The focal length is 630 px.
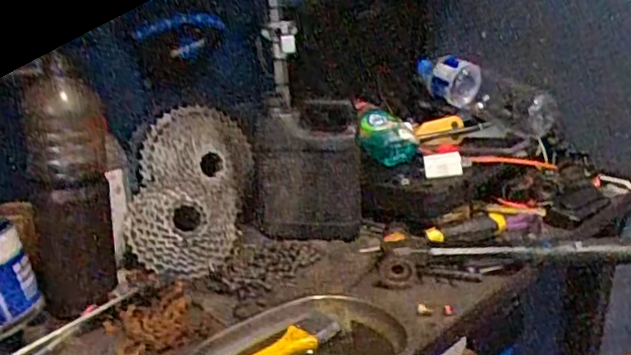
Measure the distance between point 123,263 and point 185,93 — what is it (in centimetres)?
23.0

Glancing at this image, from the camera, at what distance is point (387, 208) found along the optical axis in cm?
85.3

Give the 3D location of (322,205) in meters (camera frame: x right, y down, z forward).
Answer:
(0.010, 0.038, 0.837)

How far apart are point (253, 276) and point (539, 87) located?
0.60 m

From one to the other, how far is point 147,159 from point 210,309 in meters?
0.21

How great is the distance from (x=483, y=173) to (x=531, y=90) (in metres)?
0.25

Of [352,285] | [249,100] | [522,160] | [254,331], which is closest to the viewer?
[254,331]

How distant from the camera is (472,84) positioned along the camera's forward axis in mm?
1060

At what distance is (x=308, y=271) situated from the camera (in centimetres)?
74.2

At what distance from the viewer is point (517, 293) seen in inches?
28.63

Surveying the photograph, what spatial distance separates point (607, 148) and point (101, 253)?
770 millimetres

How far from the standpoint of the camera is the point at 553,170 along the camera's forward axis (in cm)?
93.6

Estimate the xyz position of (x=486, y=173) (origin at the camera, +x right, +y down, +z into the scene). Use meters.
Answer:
(0.238, -0.006, 0.870)

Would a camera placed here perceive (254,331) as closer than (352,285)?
Yes

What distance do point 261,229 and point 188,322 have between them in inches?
8.95

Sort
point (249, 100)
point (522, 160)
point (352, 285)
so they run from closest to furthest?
1. point (352, 285)
2. point (249, 100)
3. point (522, 160)

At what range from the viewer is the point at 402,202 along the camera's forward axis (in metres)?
0.85

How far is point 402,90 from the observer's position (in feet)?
3.73

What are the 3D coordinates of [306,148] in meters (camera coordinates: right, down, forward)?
(-0.012, -0.037, 0.785)

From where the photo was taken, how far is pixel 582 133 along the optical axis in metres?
0.99

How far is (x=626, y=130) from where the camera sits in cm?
98.5

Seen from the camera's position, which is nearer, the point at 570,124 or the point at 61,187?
the point at 61,187
